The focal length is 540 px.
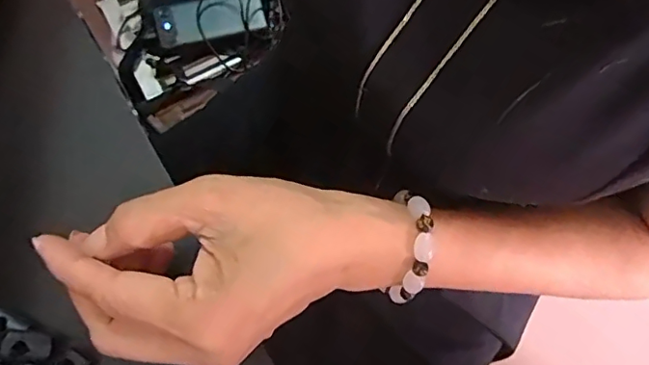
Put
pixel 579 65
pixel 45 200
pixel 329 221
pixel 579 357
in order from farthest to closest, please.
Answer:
1. pixel 579 357
2. pixel 45 200
3. pixel 329 221
4. pixel 579 65

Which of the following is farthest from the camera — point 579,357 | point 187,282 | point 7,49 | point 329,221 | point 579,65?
point 579,357

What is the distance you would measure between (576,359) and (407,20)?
1211 mm

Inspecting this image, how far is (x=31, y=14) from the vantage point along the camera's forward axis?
32.8 centimetres

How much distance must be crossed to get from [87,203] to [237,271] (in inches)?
8.56

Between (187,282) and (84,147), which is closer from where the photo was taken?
(187,282)

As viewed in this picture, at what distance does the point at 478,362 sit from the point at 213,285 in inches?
14.72

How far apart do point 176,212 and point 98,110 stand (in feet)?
0.648

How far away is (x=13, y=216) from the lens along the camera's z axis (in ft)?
1.124

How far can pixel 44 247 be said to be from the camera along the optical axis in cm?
22.6

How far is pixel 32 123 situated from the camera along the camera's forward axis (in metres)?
0.345

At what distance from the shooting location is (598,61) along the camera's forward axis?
0.177 metres

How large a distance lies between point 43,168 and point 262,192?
0.197 meters

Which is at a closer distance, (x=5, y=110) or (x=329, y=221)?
(x=329, y=221)

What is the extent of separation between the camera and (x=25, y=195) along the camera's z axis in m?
0.349

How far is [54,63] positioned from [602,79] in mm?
314

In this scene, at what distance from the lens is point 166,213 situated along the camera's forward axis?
222mm

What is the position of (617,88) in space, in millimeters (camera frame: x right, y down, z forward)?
(101, -32, 182)

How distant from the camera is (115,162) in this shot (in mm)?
400

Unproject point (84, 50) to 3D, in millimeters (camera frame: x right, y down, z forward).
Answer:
(-156, -86, 361)

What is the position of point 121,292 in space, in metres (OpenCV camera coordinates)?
(-0.077, 0.042, 0.208)

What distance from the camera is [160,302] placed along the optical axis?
204 millimetres

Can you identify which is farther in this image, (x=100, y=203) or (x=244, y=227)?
(x=100, y=203)
